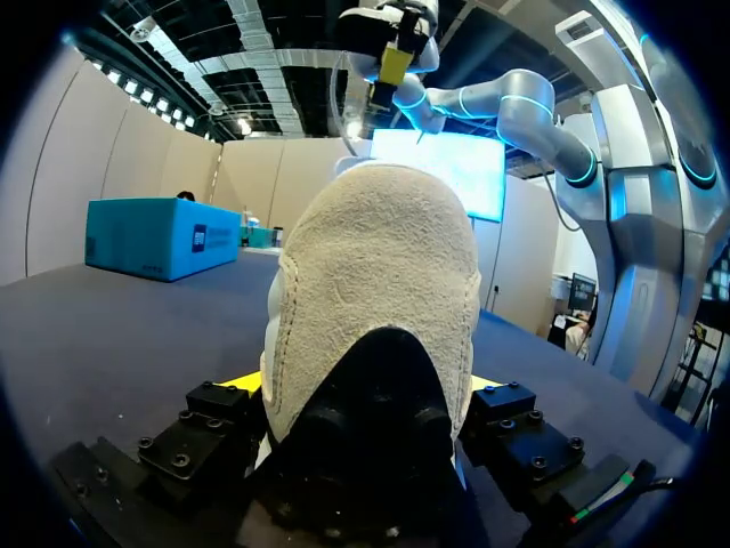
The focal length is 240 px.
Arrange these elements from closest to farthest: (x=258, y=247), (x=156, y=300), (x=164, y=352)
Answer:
(x=164, y=352), (x=156, y=300), (x=258, y=247)

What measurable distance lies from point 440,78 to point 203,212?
3.79 m

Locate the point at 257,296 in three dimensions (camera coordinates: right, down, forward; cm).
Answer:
(-16.4, 2.6, 34.9)

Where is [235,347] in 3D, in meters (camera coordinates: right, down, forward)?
(-0.112, 0.060, 0.185)

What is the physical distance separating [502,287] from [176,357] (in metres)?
2.63

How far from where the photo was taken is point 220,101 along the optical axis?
3182 millimetres

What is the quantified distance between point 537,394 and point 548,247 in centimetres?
277.4

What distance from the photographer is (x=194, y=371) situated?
132 millimetres

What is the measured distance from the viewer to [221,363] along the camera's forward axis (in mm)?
155

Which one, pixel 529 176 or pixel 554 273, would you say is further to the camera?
pixel 529 176

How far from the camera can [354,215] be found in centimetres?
8.1

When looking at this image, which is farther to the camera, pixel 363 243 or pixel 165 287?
pixel 165 287

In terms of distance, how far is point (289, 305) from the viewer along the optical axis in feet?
0.25

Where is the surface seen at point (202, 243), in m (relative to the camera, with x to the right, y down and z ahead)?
(-0.332, -0.074, 0.416)

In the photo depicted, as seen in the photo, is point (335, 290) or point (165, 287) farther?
point (165, 287)

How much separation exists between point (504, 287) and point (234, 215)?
248.1cm

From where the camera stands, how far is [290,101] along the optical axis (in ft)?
10.85

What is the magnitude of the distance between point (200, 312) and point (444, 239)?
27.3 cm

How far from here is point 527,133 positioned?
0.32 m

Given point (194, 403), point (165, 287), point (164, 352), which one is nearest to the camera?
point (194, 403)

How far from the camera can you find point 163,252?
29.7 centimetres

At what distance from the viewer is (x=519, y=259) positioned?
85.25 inches

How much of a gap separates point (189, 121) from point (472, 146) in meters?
5.50
